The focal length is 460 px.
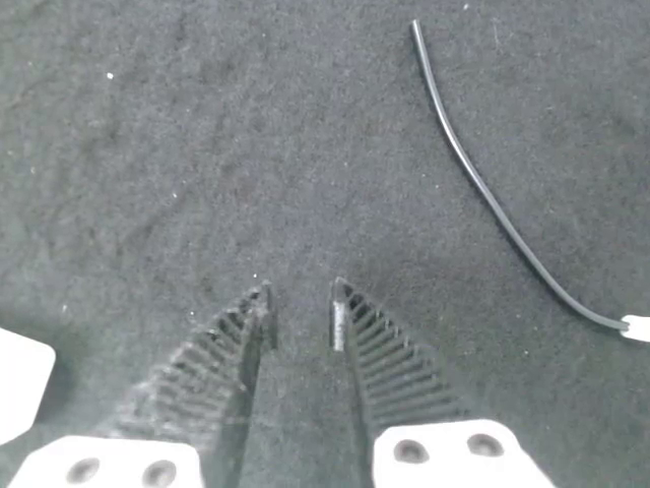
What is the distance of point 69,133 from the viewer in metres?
0.155

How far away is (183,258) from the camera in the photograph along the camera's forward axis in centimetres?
15.3

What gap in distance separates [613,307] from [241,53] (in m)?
0.150

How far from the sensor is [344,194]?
6.07 inches

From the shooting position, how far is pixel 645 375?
0.152m

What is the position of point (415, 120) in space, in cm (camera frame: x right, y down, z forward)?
(3.2, -3.9, 15.5)

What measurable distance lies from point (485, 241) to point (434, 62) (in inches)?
2.46

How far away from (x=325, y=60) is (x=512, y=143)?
2.70 inches

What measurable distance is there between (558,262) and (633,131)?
0.051 metres

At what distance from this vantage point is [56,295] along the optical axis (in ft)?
0.503

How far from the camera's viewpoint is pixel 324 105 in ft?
0.510

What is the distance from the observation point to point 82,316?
0.502 ft

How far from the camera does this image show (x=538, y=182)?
6.09 inches

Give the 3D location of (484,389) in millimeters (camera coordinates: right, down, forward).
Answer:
(54, 50, 152)

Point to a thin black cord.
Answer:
[488,192]
